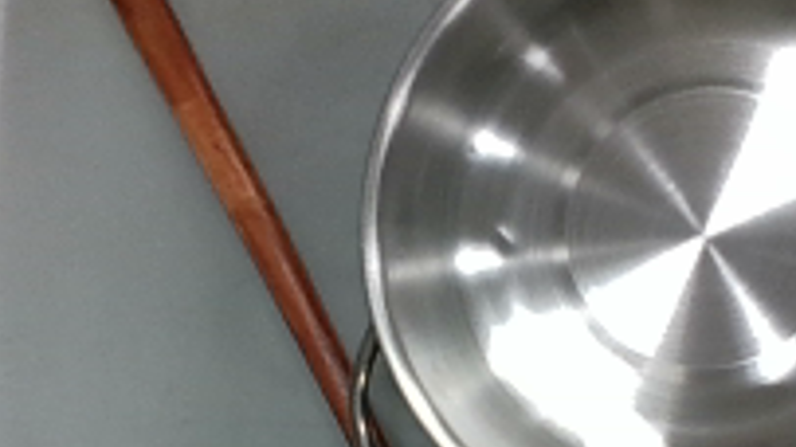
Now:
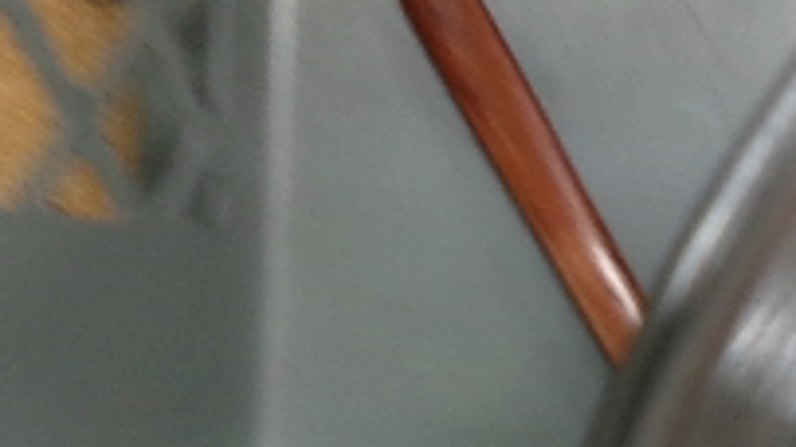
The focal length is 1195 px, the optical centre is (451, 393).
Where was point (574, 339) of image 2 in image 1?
[206, 188]
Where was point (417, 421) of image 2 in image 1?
[100, 250]
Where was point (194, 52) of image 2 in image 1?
out of view
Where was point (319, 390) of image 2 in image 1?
[30, 227]
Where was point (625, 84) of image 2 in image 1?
[235, 5]
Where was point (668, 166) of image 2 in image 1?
[264, 65]
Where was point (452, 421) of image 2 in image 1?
[124, 250]
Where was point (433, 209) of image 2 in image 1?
[108, 93]
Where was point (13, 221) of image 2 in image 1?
out of view
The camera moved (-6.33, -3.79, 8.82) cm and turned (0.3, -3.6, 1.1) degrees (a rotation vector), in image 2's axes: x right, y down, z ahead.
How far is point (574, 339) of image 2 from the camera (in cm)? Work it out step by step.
Match in image 1: (206, 188)
Lens distortion: small
Corrected for the turn = (206, 188) rotated by (-0.3, 3.6, -1.1) degrees = (280, 201)
Parallax in x = 280 - 574 = -294 px
Pixels from centre = 280 - 451 = -171 px
Depth = (focal length × move right - pixels from centre × move ahead) / parallax = (1195 × (-6.33) - (-171) × 8.82) / (-294) = (-7564.35 - (-1508.22)) / (-294) = -6056.13 / (-294) = 20.6 cm
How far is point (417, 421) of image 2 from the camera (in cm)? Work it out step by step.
Match in image 1: (100, 250)
Lens distortion: small
Corrected for the turn = (100, 250) rotated by (-0.3, 3.6, -1.1) degrees = (178, 265)
Parallax in x = 178 - 417 = -239 px
Pixels from centre = 178 - 451 = -273 px
Depth = (focal length × move right - pixels from centre × move ahead) / parallax = (1195 × (-6.33) - (-273) × 8.82) / (-239) = (-7564.35 - (-2407.86)) / (-239) = -5156.49 / (-239) = 21.6 cm
